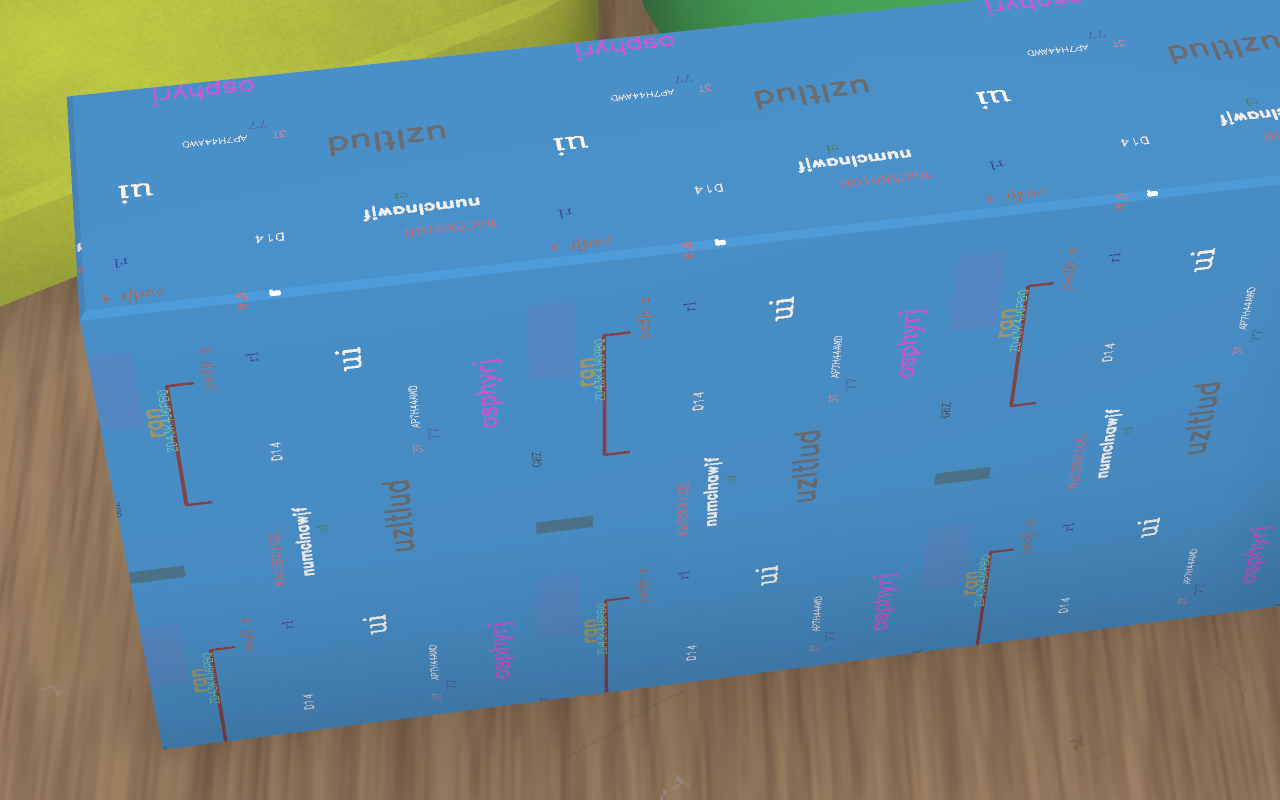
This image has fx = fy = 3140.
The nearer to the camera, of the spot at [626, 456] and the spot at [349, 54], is the spot at [626, 456].
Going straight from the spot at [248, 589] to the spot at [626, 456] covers 5.4 centimeters.
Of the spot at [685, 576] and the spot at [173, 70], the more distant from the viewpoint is the spot at [173, 70].
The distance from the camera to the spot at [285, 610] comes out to 42.5 centimeters.
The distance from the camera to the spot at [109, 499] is 47.6 centimeters.
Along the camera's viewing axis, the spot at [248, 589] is 42.0 centimeters out.
